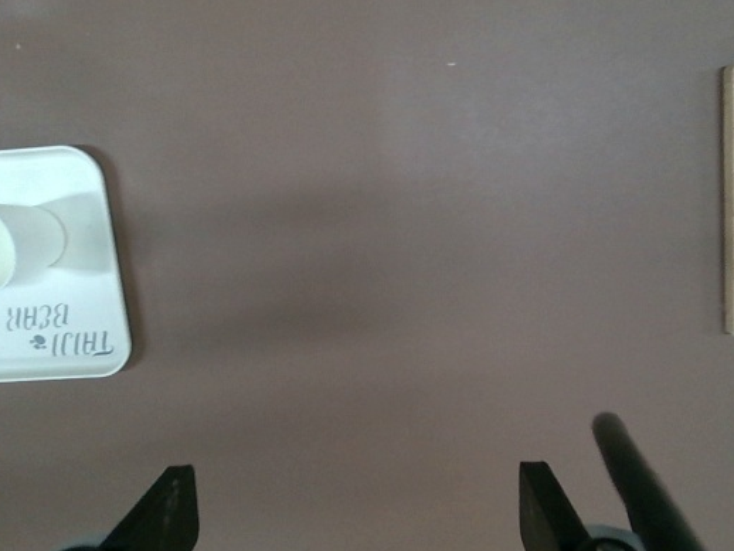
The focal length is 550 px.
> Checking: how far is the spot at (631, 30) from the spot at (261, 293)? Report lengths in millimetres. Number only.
399
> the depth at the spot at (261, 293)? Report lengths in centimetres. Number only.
52.3
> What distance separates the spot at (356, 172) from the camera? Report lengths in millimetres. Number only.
492
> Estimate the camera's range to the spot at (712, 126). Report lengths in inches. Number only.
18.0
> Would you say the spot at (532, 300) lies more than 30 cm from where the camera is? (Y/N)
Y.
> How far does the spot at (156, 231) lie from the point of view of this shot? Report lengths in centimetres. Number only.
52.1
